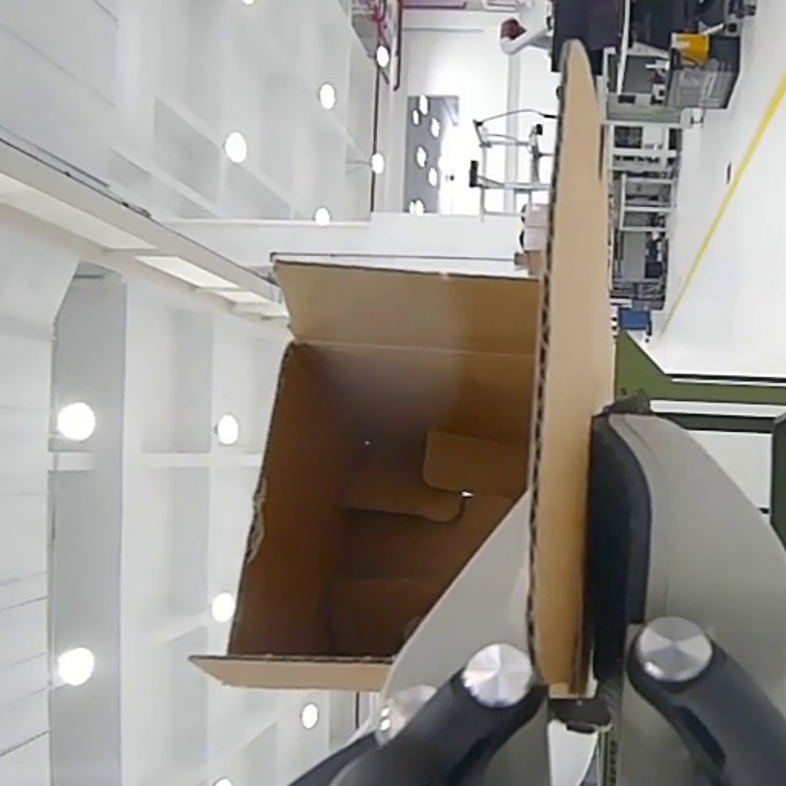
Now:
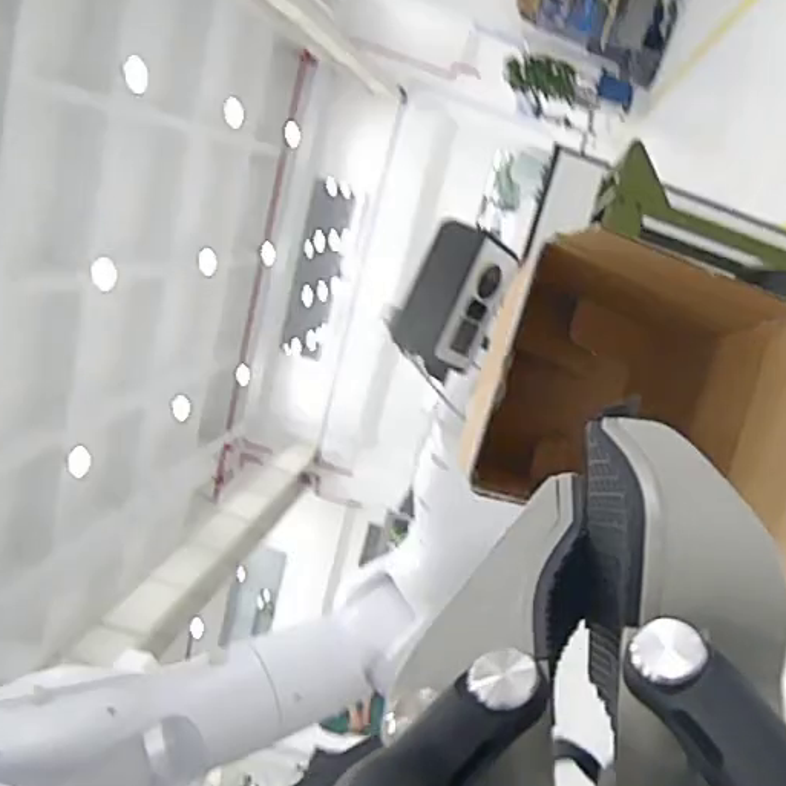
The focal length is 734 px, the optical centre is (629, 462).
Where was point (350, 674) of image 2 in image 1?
out of view
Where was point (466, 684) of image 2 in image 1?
on the gripper
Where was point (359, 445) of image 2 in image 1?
hidden
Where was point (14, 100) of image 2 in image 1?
[127, 479]
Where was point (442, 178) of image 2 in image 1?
hidden
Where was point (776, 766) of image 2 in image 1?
on the gripper
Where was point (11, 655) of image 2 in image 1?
out of view
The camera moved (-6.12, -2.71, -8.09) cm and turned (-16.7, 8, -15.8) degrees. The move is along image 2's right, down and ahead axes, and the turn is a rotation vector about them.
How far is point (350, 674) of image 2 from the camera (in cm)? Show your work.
Match in image 1: out of view, so can't triangulate
Depth ≈ 61.4 cm
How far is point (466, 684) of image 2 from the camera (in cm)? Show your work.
Match in image 1: it moves with the camera, so can't triangulate
Depth ≈ 8.1 cm
